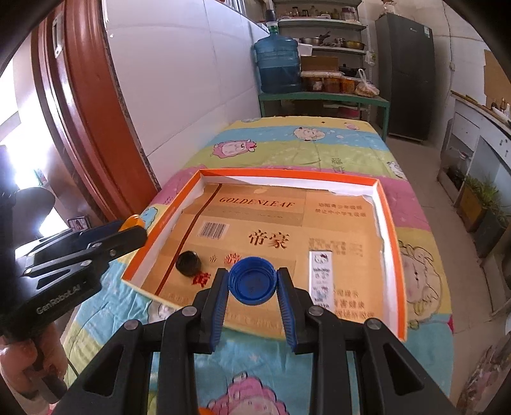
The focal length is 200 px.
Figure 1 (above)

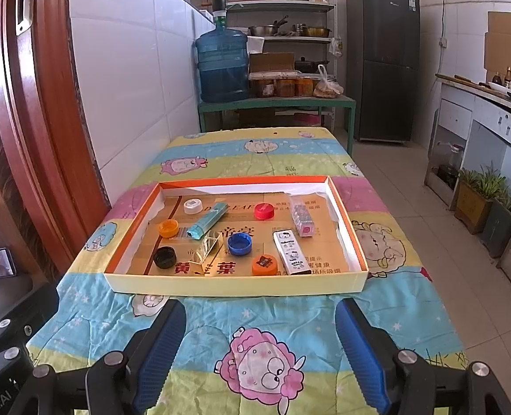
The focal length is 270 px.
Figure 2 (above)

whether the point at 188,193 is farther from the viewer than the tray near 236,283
Yep

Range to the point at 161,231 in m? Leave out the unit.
0.37

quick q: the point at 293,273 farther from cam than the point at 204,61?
Nope

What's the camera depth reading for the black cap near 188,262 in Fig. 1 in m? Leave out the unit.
0.22

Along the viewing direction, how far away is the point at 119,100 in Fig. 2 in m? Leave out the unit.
0.51

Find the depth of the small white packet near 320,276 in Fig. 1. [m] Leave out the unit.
0.18

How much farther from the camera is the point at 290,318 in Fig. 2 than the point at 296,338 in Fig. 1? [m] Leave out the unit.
0.19

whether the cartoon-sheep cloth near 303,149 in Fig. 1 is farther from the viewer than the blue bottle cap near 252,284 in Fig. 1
Yep

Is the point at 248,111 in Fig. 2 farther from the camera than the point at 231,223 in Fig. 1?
Yep

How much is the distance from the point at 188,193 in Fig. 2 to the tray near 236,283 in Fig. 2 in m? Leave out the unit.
0.25

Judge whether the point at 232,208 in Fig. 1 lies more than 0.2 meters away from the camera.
Yep

